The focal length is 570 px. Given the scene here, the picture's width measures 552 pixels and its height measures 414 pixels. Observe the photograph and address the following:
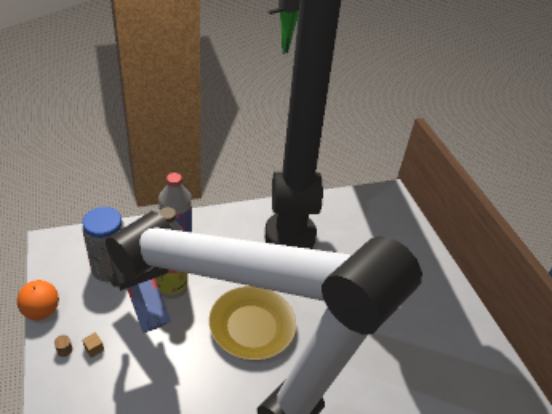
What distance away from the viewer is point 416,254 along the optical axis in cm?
133.1

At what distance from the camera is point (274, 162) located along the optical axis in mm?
2921

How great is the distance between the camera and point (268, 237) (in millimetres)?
1291

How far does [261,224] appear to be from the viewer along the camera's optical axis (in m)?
1.357

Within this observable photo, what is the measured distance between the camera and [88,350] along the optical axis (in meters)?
1.050

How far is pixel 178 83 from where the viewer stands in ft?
7.278

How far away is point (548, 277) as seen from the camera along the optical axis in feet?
3.514

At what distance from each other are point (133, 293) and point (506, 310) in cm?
73.0

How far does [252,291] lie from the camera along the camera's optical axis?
1191mm

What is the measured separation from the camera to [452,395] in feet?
3.563

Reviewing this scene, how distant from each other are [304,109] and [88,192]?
1838 mm

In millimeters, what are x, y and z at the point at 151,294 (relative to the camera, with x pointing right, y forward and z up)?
(-229, 1032, -161)

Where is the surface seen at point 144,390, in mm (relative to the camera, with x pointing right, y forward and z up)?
(-239, 1029, -335)

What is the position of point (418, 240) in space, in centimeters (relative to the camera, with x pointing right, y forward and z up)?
(32.8, 136.5, -7.8)

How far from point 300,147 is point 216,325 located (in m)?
0.385
